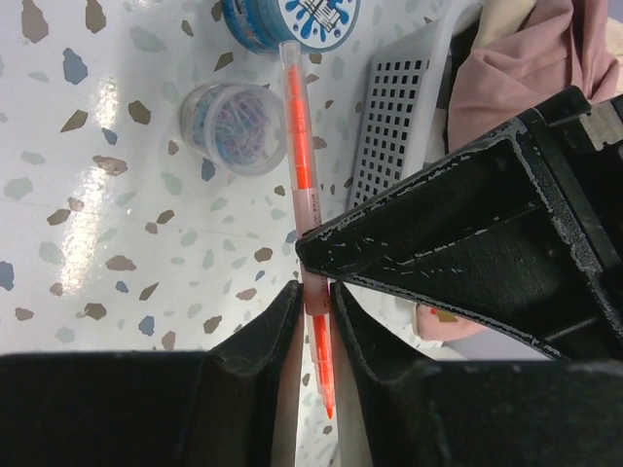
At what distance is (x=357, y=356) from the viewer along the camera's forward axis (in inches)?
2.91

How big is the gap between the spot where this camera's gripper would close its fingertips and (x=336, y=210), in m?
0.242

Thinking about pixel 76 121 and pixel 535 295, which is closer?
pixel 535 295

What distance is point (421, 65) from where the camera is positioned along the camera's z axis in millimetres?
273

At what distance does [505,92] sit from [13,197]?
305mm

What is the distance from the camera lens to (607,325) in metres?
0.106

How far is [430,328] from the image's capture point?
1.080ft

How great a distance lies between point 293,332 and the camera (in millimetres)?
95

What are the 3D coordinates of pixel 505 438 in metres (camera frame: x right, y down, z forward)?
(0.014, 0.015, 0.029)

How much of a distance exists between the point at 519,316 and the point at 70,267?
10.60 inches

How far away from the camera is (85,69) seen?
22.4 cm

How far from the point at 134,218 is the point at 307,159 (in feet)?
0.606

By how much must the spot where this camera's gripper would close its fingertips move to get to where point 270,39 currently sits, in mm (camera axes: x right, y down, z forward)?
(-29, -143, 89)

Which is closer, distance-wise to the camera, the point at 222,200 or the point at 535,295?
the point at 535,295

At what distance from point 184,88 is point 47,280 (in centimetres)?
15.8

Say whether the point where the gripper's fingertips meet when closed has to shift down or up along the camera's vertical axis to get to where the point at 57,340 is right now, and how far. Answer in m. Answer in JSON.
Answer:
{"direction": "down", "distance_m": 0.053}

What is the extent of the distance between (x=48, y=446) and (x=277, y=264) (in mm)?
337

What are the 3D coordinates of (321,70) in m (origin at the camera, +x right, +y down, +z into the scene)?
(0.002, -0.142, 0.321)

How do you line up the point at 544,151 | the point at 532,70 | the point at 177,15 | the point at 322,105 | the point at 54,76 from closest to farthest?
the point at 544,151, the point at 54,76, the point at 177,15, the point at 532,70, the point at 322,105

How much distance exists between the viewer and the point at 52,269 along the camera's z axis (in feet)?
0.821

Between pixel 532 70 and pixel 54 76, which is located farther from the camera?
pixel 532 70

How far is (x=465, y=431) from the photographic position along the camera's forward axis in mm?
30

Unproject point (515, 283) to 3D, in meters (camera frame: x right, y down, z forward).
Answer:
(0.061, 0.014, 0.118)

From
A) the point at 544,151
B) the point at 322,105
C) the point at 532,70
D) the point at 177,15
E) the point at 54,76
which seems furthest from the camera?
the point at 322,105

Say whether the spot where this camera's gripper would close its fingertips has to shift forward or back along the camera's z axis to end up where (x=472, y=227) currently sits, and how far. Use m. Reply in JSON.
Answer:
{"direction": "back", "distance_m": 0.032}

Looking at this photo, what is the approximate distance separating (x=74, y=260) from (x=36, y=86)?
0.110 meters

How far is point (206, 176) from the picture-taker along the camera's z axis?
293 mm
